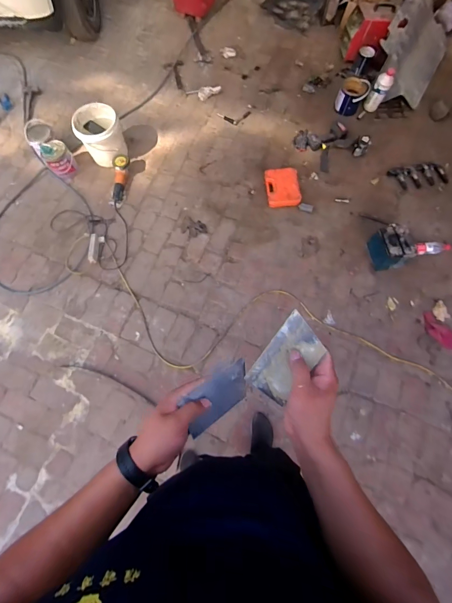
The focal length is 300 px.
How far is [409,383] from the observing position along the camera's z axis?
4.817 ft

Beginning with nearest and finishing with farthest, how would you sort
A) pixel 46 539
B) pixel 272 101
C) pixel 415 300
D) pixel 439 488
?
pixel 46 539 → pixel 439 488 → pixel 415 300 → pixel 272 101

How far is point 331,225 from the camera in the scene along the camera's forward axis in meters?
1.734

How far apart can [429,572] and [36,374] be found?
6.750 feet

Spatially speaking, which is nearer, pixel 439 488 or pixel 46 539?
pixel 46 539

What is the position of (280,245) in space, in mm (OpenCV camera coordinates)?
(305, -314, 1693)

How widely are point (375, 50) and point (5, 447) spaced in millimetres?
3066

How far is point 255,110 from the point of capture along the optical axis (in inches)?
78.23

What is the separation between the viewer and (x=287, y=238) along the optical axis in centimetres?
170.4

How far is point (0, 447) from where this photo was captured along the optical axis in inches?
57.52

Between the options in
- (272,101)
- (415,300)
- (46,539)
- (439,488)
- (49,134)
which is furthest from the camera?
(272,101)

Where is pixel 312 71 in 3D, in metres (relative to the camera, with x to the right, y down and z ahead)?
(0.587, -1.569, 2.072)

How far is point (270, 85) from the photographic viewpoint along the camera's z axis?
6.564 feet

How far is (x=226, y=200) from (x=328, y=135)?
74.7 cm

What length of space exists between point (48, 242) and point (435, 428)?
7.373ft

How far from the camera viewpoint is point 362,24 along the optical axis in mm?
1875

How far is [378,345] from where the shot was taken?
1.594 meters

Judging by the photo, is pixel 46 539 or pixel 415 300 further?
pixel 415 300

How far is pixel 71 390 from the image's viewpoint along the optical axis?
153.6cm

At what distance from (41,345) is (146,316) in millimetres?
567

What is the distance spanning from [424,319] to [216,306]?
1073 mm

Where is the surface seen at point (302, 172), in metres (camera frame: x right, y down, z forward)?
(0.461, -0.780, 1.844)
